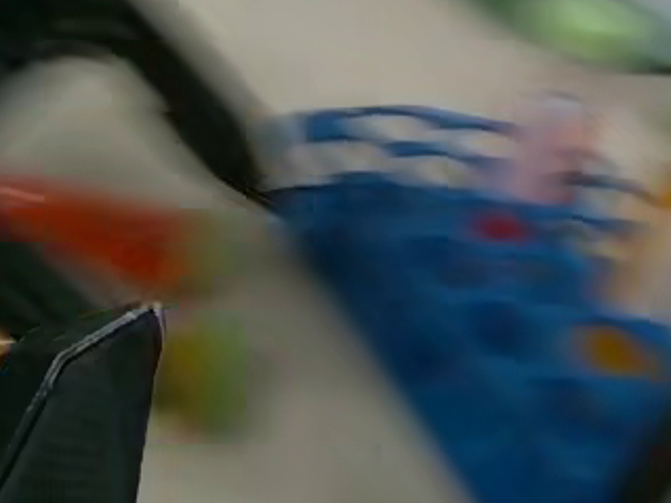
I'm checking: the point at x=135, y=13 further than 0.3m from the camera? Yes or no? no
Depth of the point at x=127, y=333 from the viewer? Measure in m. 0.088m.
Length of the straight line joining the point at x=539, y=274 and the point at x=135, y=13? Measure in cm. Close to 16.5cm.
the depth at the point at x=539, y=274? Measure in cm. 29.6cm or so.
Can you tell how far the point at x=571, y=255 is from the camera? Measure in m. The point at x=571, y=255 sits about 0.307m away.
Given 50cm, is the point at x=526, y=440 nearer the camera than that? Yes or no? yes
